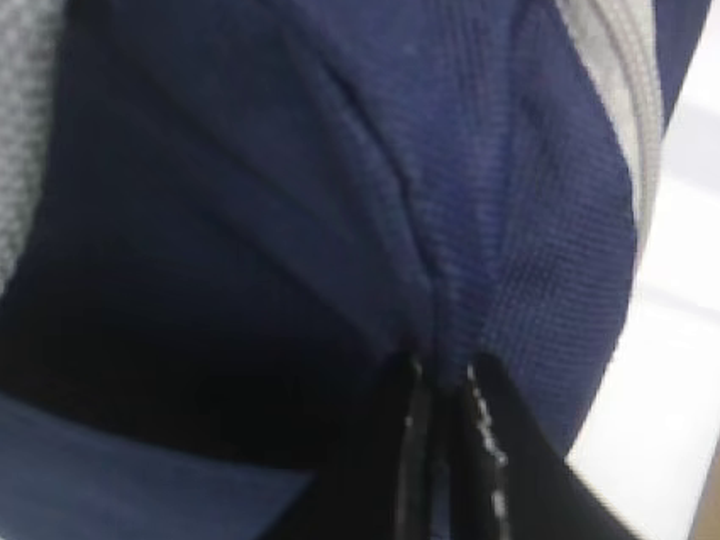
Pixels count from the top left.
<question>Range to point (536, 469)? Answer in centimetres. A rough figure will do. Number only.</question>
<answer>9</answer>
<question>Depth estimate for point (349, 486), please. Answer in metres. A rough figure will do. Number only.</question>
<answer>0.08</answer>
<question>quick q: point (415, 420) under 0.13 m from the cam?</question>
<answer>yes</answer>
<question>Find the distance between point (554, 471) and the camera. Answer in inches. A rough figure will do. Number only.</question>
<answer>3</answer>
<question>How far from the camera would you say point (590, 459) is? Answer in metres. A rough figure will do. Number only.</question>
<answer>0.24</answer>
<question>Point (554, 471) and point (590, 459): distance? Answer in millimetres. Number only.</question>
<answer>164</answer>
